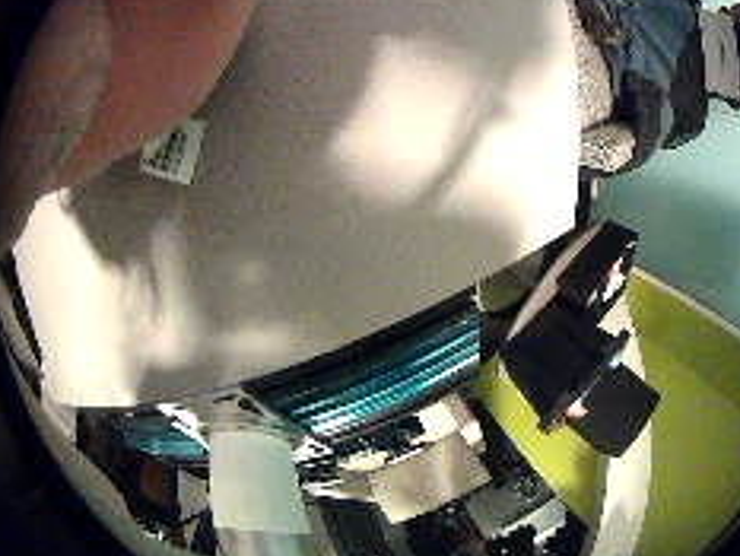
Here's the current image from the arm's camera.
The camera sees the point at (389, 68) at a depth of 3 inches.
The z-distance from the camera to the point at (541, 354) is 25 inches.
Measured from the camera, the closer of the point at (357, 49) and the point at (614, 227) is the point at (357, 49).
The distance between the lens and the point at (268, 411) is 9 inches.
